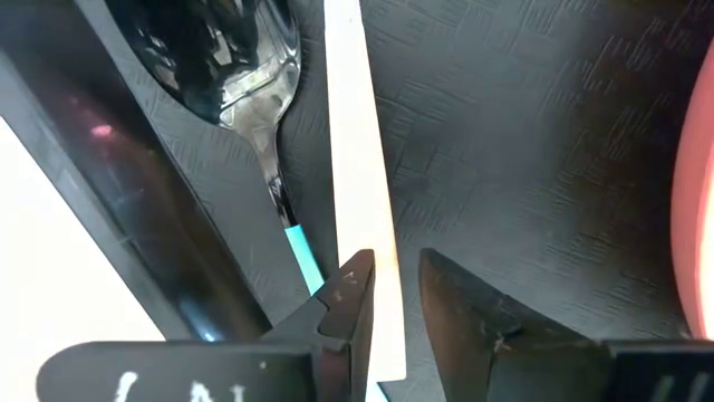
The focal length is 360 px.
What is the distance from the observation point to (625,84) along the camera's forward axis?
0.11 metres

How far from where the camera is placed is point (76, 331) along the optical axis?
0.439ft

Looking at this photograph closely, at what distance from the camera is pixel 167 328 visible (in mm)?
107

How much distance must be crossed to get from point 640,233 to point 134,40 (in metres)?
0.17

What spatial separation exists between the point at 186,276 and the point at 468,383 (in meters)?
0.08

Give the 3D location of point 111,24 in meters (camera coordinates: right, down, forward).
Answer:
(-0.068, -0.049, 0.098)

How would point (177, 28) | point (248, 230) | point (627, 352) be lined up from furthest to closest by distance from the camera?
point (248, 230) > point (177, 28) > point (627, 352)

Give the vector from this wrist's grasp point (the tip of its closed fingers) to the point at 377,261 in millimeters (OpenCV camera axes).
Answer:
(-4, 0, 10)

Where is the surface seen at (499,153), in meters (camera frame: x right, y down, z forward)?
(0.043, -0.016, 0.113)

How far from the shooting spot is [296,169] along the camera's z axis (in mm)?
113

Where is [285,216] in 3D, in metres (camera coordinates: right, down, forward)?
(-0.024, 0.004, 0.117)

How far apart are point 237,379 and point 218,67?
89 millimetres

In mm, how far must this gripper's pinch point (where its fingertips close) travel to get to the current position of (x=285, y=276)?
40

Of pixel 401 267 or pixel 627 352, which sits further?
pixel 401 267

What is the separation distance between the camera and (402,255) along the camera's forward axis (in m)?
0.12

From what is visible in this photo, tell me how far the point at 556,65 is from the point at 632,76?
0.076 ft

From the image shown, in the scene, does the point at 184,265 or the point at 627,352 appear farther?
the point at 184,265

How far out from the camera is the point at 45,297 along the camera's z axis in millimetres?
128

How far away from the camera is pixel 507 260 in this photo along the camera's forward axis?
4.94 inches

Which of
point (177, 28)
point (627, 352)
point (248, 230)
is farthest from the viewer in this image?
point (248, 230)

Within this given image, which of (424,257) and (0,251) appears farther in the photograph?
(0,251)

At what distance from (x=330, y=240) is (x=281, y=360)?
8.5 centimetres

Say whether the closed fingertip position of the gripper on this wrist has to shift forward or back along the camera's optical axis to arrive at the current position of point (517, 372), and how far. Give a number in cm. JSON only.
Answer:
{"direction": "back", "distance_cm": 5.9}

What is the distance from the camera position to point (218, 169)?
0.11m

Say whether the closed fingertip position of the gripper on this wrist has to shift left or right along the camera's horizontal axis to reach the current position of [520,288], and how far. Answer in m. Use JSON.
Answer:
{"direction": "right", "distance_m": 0.047}

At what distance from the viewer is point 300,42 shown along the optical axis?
99mm

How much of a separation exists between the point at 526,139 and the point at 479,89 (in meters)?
0.02
